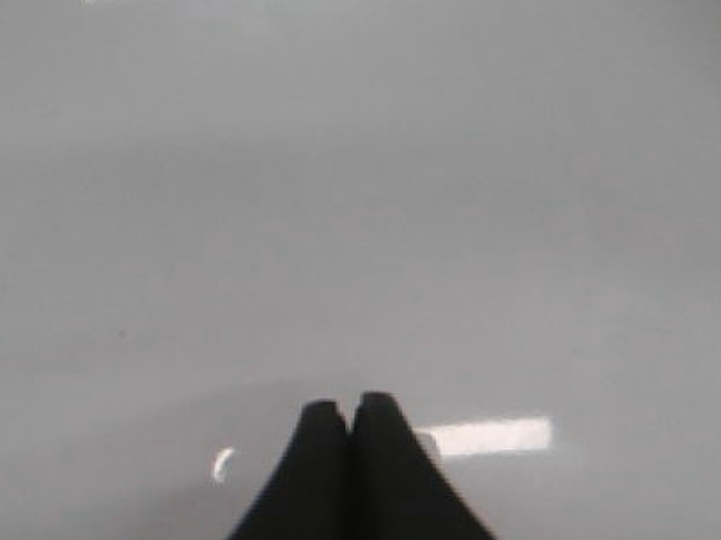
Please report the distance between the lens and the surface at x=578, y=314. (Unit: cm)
14.8 centimetres.
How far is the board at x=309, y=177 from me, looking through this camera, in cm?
I'd say 14.8 centimetres.
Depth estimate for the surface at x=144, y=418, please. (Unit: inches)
That's 5.7 inches.
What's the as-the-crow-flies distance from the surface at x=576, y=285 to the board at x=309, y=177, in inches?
About 1.9 inches apart.
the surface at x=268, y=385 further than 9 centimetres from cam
Yes.
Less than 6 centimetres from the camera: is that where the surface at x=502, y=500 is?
No.
